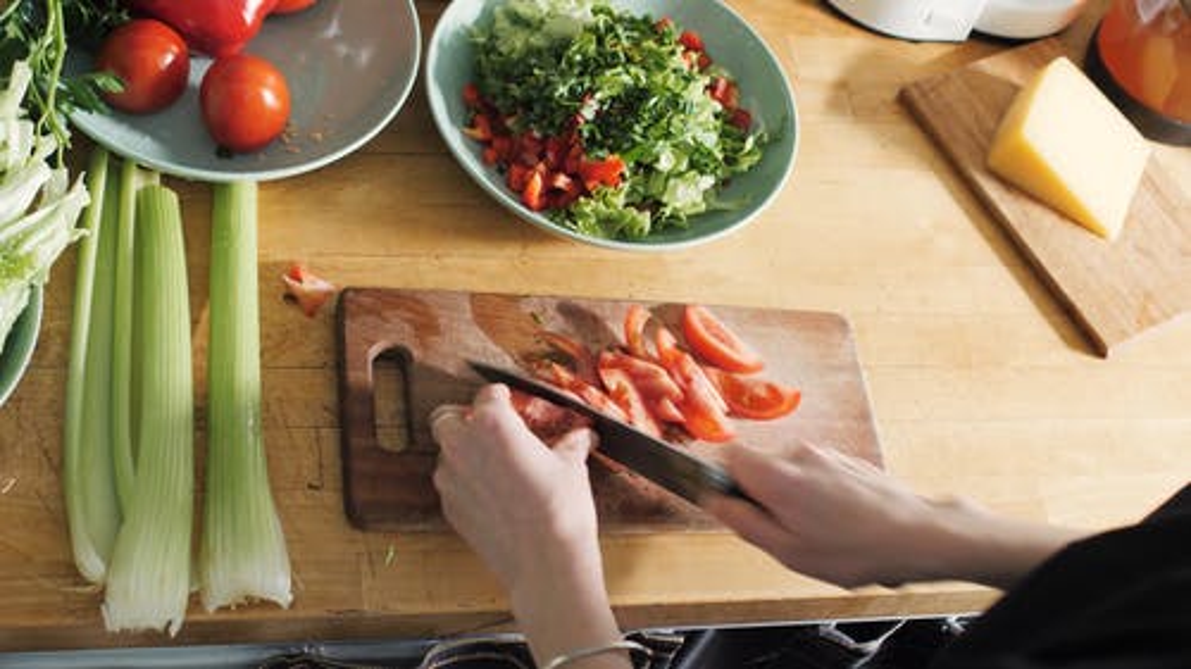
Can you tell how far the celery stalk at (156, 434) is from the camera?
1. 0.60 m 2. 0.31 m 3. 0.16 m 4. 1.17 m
4
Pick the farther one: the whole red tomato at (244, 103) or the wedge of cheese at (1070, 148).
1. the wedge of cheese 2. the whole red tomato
1
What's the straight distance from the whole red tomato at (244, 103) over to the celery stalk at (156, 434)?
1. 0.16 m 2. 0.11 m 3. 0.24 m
3
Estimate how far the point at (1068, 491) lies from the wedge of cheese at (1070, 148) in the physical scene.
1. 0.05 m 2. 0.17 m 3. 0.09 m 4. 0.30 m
4
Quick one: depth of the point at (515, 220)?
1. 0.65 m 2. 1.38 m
2
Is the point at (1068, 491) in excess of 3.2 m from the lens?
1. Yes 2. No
2
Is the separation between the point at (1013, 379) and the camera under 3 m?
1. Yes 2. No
1
